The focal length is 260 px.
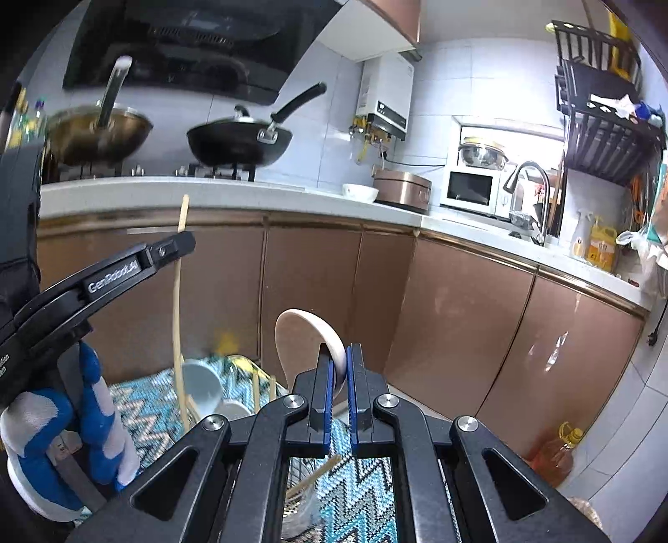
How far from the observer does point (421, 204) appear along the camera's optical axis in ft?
4.184

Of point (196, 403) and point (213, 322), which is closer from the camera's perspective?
point (196, 403)

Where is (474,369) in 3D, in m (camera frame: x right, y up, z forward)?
(0.479, -0.300, 0.789)

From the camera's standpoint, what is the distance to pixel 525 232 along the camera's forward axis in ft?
3.295

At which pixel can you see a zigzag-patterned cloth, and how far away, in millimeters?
(368, 501), 239 millimeters

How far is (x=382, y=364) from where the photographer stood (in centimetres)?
106.0

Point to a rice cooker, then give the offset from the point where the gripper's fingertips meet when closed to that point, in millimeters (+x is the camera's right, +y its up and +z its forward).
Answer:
(401,188), offset (312, 524, 1092)

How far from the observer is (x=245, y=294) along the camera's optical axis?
49.7cm

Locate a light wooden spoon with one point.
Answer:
[305,334]

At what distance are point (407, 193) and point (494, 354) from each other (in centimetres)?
87.3

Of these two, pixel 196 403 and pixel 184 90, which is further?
pixel 184 90

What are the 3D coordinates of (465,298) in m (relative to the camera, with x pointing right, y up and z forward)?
(0.426, -0.045, 0.802)

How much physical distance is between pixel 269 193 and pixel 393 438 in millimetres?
466

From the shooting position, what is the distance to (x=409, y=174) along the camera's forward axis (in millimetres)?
1190

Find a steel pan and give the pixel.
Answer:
[100,134]

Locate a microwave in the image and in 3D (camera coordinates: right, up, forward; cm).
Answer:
(472, 188), at (71.4, 51.7, 118.7)

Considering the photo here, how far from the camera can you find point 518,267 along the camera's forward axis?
65.8 centimetres

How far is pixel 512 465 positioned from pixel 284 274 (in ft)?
1.776

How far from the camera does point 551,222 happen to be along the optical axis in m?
0.902

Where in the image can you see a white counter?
[234, 196]

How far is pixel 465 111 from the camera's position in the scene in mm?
1137

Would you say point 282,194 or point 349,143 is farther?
point 349,143

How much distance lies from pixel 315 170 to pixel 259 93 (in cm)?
48.5
